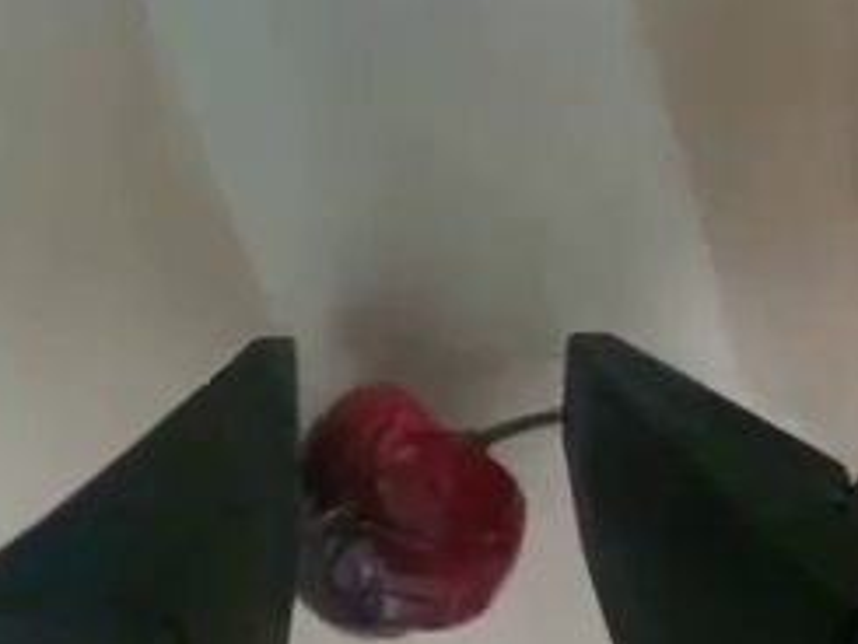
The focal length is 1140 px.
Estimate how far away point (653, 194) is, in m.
0.12
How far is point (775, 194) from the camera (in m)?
0.12
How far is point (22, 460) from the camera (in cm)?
12.3
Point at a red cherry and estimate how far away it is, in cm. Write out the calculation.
Position in the image: (411, 540)
Opposite edges: (413, 397), (413, 628)
Size in the image = 628 − 397 = 231 px
Actual size ≈ 2.2 cm
Distance from the camera = focal length × actual size ÷ size in the image = 1140 × 2.2 ÷ 231 = 10.9 cm
